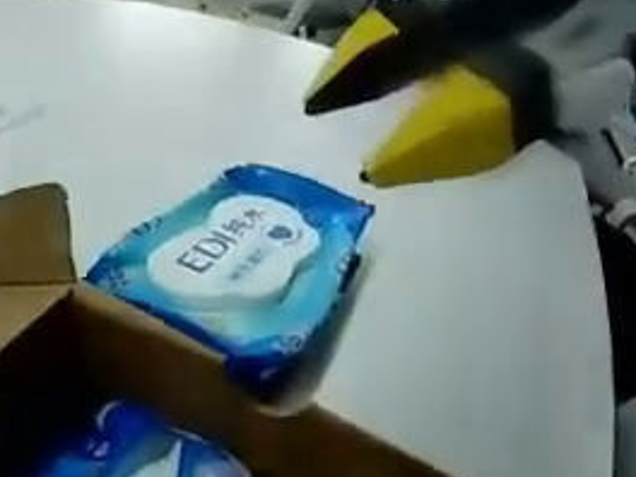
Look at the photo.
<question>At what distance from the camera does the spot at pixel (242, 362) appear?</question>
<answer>About 20.8 centimeters from the camera.</answer>
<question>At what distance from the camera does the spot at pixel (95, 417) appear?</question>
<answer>About 17.1 centimeters from the camera.</answer>
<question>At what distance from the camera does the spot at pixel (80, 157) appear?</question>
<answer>About 38.4 centimeters from the camera.</answer>
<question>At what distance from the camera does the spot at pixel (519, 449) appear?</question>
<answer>About 26.8 centimeters from the camera.</answer>
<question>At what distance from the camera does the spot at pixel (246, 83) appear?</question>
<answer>About 57.9 centimeters from the camera.</answer>
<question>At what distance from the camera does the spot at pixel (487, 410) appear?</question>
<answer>About 28.5 centimeters from the camera.</answer>
